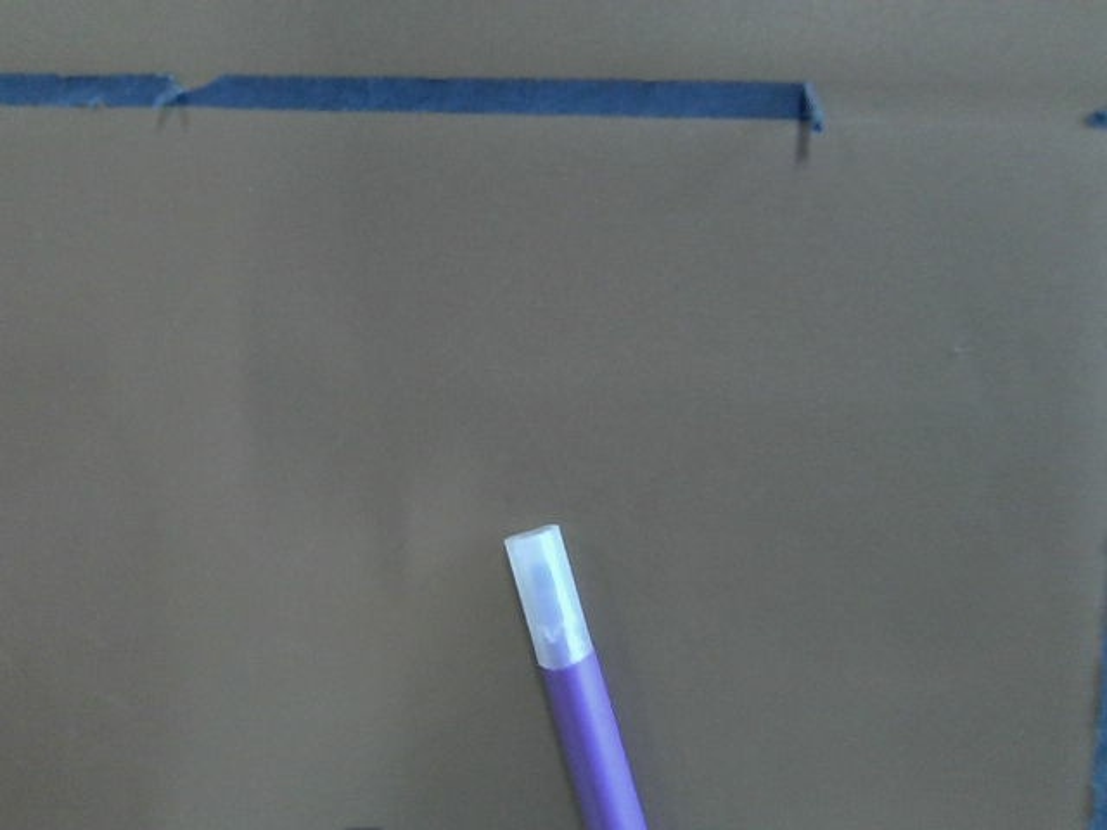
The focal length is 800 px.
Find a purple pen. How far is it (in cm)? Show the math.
Position in the image: (575, 687)
Edges: (548, 690), (601, 675)
Apparent span = sqrt((601 - 548)^2 + (690 - 675)^2) = 55 px
True span ≈ 1.5 cm
Distance = focal length * true span / apparent span = 800 * 1.5 / 55 = 21.8 cm
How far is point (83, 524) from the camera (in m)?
0.24
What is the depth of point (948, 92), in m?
0.21
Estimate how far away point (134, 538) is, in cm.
24.1
